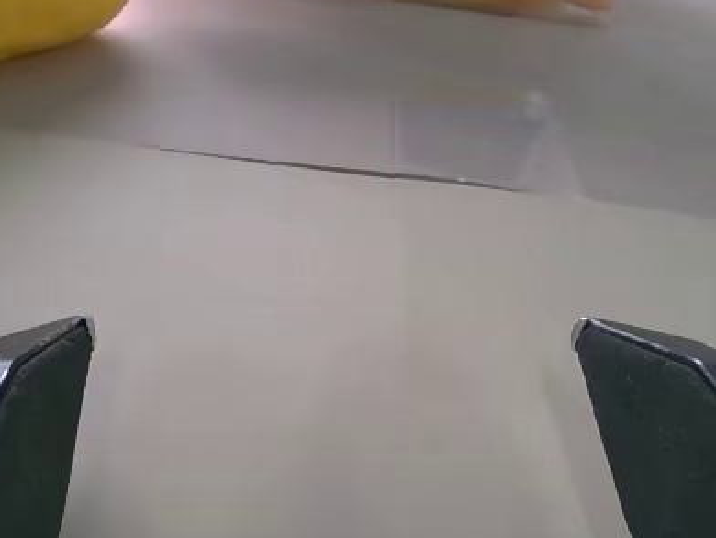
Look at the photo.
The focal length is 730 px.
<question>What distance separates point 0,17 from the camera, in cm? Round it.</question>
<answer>17 centimetres</answer>
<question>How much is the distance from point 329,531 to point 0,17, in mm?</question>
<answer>145 millimetres</answer>
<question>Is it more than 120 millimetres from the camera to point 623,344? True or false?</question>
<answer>false</answer>
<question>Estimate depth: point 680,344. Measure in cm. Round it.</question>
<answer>9 centimetres</answer>
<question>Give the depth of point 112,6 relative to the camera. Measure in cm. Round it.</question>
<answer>19 centimetres</answer>
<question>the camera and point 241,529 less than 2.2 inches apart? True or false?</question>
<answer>false</answer>
